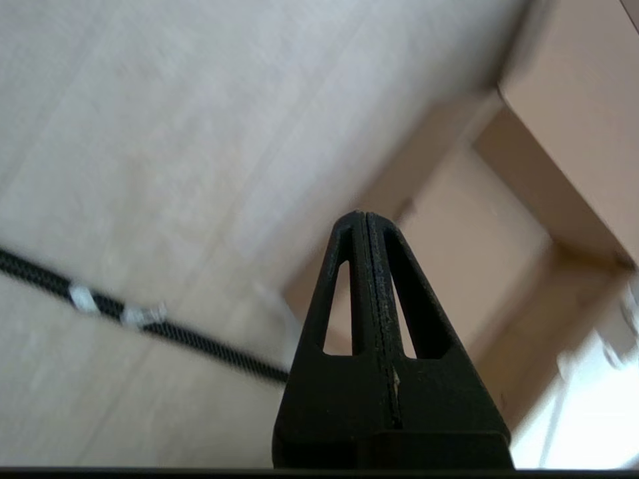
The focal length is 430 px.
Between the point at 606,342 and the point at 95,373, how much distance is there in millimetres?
681

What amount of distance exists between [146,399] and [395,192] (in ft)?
0.985

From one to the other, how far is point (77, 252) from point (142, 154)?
94mm

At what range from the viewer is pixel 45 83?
12.02 inches

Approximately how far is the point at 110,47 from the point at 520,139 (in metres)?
0.361

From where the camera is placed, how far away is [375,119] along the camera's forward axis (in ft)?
1.353

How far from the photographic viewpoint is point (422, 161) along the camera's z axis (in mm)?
394

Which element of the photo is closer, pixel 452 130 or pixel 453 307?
pixel 452 130

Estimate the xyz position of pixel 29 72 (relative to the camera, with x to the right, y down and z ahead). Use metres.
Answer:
(-0.201, -0.116, 0.300)

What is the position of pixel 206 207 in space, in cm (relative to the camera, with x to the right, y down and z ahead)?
(-9.8, -2.7, 37.5)

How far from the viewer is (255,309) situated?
16.56 inches

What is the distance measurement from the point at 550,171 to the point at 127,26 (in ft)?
1.339

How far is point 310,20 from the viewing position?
0.362 meters

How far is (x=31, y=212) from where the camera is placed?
0.325 meters

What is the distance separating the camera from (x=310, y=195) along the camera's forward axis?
40.9cm

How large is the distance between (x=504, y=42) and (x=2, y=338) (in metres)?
0.533

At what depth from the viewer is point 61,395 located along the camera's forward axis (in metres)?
0.370

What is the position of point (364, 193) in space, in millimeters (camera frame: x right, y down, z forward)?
(44, -46, 432)

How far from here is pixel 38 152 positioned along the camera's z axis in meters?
0.315
